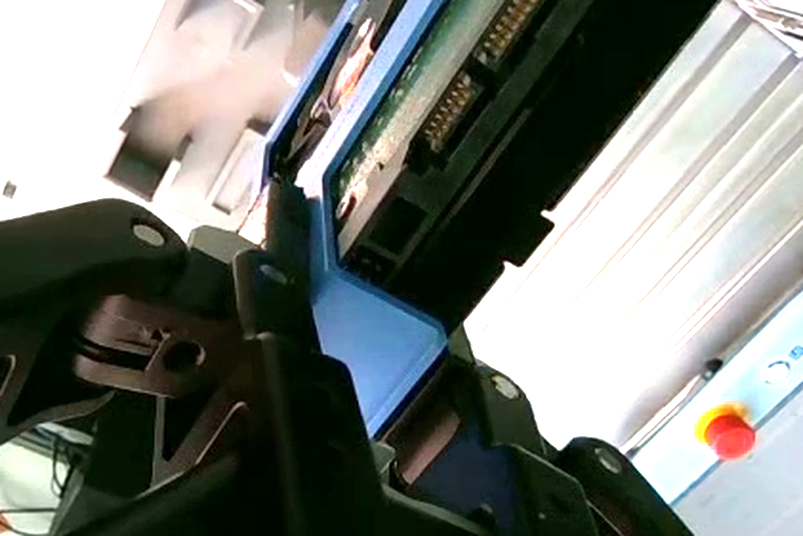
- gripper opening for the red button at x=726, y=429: 3 centimeters
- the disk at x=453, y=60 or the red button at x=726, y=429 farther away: The red button
